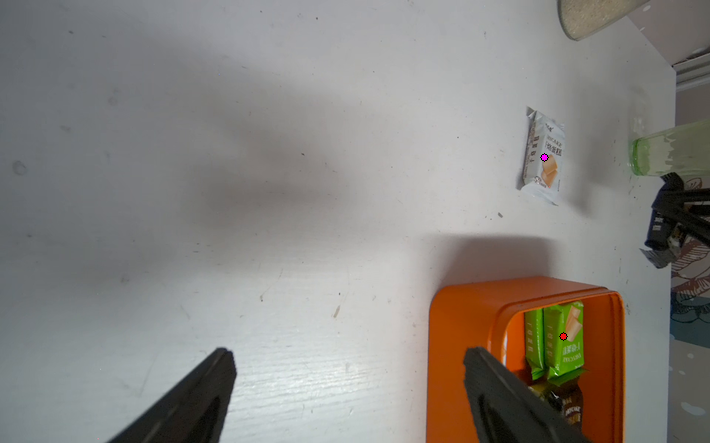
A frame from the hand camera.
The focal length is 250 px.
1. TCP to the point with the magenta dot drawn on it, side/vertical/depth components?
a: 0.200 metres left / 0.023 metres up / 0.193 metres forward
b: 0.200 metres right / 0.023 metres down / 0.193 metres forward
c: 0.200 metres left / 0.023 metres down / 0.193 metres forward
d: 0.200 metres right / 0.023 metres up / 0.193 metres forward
d
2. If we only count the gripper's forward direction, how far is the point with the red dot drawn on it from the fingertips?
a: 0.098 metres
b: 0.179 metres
a
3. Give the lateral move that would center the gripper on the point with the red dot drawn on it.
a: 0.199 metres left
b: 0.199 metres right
b
